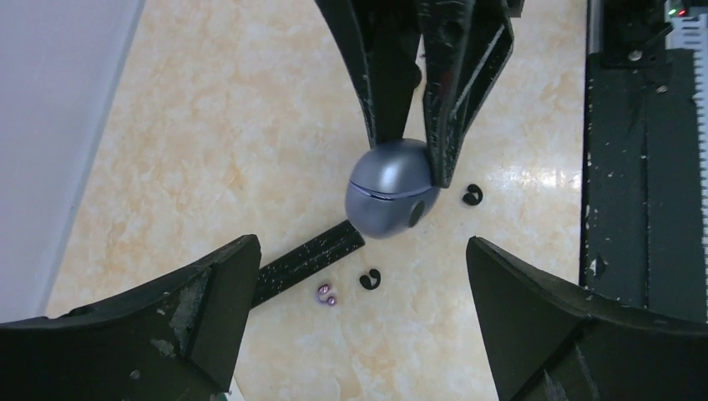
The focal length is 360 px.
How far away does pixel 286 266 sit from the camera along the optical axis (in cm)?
43.6

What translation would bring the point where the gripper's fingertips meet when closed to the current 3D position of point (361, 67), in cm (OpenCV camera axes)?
(0.1, -7.7, 0.8)

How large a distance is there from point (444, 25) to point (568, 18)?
472mm

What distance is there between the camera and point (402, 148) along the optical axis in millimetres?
168

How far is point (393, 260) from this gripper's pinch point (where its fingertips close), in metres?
0.308

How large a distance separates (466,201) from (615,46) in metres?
0.275

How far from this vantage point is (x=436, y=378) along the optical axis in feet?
1.344

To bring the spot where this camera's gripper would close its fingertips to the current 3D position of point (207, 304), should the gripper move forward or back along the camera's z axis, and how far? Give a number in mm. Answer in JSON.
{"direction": "back", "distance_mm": 48}

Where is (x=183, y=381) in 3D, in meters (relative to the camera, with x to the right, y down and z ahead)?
(-0.044, 0.045, 0.088)

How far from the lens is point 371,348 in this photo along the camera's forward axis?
0.429 metres

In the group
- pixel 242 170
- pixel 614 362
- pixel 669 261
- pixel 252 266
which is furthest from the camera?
pixel 242 170

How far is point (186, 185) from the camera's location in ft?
1.730

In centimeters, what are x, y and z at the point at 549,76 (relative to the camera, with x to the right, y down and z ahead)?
(24.8, -16.2, 46.8)

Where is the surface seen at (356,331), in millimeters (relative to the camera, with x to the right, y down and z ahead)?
(-5, 158, 437)

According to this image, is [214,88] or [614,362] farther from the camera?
[214,88]

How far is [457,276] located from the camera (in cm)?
43.1

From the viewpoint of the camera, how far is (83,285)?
0.519 metres

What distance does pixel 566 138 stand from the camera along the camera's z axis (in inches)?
17.55

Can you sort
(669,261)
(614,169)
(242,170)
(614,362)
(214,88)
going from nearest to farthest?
(614,362) → (669,261) → (614,169) → (242,170) → (214,88)

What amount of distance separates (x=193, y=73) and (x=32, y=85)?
20.9 centimetres

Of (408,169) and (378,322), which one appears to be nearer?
(408,169)

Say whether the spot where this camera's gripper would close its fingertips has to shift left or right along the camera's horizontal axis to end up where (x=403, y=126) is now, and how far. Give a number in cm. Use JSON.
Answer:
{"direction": "right", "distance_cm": 2.4}

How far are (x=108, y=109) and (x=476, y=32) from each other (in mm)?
642

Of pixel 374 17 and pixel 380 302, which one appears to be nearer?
pixel 374 17

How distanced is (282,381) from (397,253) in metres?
0.210

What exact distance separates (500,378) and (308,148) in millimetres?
430

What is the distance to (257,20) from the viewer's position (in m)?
0.574
